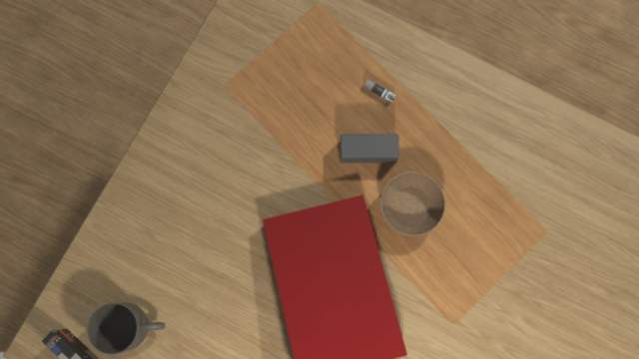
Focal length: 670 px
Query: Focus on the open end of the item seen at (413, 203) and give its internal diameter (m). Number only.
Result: 0.093
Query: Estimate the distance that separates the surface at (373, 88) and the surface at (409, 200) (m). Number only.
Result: 0.184
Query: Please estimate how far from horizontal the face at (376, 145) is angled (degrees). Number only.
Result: 0
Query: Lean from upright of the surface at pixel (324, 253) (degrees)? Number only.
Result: 82
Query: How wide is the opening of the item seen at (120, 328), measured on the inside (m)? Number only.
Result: 0.069
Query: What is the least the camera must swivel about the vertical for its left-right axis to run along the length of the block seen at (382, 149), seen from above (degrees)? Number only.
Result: 0
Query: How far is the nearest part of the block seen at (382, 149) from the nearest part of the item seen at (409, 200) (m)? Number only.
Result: 0.023
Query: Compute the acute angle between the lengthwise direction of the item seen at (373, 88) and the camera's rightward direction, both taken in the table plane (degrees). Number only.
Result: 33
